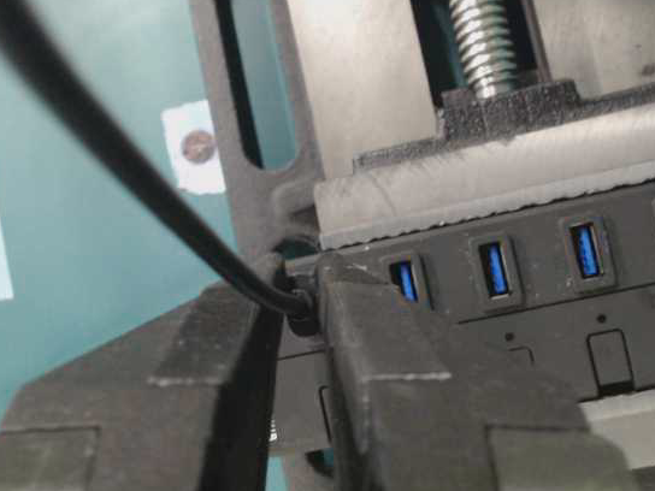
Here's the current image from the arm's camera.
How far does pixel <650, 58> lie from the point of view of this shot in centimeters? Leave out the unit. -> 20.6
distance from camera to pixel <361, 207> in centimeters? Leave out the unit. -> 18.7
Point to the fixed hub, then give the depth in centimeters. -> <555, 278>, 17.9 cm
